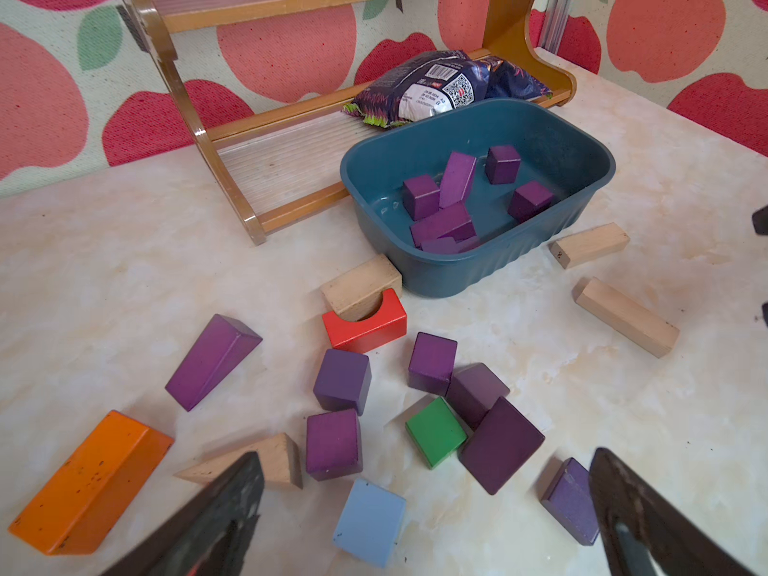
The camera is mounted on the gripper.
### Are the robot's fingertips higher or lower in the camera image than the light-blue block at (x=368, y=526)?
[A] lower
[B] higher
B

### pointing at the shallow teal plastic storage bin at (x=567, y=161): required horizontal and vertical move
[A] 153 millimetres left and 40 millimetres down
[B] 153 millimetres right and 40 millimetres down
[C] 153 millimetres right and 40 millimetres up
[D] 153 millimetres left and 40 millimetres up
C

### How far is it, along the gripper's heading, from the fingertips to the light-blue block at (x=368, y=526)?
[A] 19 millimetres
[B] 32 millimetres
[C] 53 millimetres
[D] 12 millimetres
B

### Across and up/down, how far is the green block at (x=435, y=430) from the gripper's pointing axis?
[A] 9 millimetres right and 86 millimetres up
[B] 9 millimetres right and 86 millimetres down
B

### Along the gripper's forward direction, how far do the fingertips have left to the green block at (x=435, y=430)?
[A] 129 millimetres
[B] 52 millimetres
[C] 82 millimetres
C

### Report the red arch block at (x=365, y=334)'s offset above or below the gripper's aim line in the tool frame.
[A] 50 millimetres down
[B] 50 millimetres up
A

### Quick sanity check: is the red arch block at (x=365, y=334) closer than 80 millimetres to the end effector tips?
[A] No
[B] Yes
A

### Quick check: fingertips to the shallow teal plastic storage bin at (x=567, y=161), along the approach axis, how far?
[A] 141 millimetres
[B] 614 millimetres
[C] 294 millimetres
C

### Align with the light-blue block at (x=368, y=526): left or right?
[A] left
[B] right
A

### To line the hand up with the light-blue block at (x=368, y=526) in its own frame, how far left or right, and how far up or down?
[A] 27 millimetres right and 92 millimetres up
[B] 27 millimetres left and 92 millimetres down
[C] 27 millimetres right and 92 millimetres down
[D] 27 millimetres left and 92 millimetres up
B

